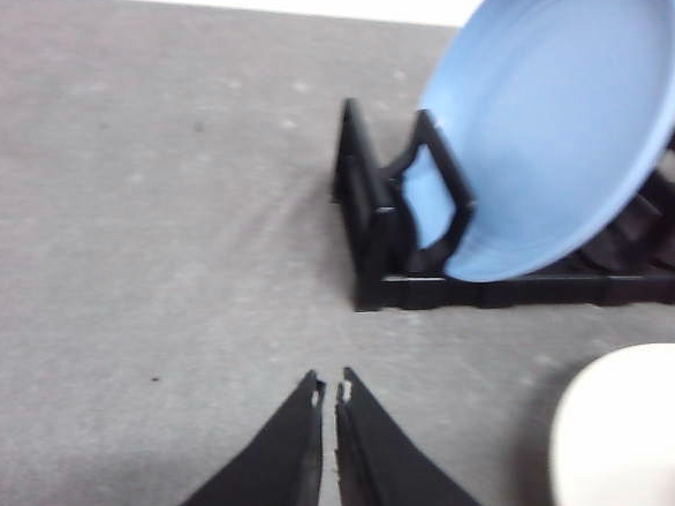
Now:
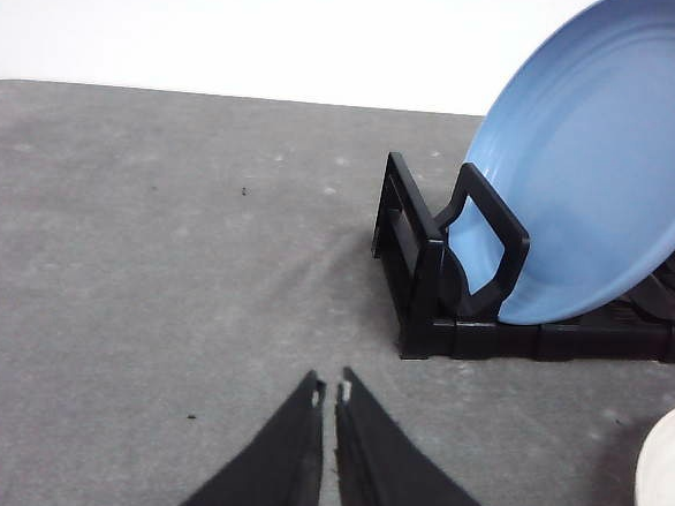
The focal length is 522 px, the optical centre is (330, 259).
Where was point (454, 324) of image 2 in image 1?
[405, 279]
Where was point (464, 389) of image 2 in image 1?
[412, 339]
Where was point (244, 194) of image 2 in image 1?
[199, 130]
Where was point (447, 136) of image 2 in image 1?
[413, 54]
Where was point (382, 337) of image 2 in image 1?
[338, 289]
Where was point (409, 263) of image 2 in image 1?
[363, 217]
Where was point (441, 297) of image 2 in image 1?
[395, 250]
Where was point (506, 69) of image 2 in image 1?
out of view
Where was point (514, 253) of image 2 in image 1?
[461, 215]
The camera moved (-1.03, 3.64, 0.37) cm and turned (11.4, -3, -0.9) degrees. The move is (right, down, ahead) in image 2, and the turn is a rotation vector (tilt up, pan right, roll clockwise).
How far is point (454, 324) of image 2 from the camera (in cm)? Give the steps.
Match in image 1: (405, 279)
Lens distortion: small
Corrected for the turn = (405, 279) rotated by (-11.4, 3, 0.9) degrees = (435, 387)
Shift in y = 387 - 324 = 63 px
Pixels from centre = 387 - 259 = 128 px
Depth = (focal length * move down - pixels from centre * move ahead) / shift = (522 * 3.64 - 128 * 0.37) / 63 = (1900.08 - 47.36) / 63 = 1852.72 / 63 = 29.4 cm
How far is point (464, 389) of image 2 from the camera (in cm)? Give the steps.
Match in image 1: (412, 339)
Lens distortion: small
Corrected for the turn = (412, 339) rotated by (-11.4, 3, 0.9) degrees = (443, 453)
Shift in y = 453 - 389 = 64 px
Pixels from centre = 453 - 259 = 194 px
Depth = (focal length * move down - pixels from centre * move ahead) / shift = (522 * 3.64 - 194 * 0.37) / 64 = (1900.08 - 71.78) / 64 = 1828.3 / 64 = 28.6 cm
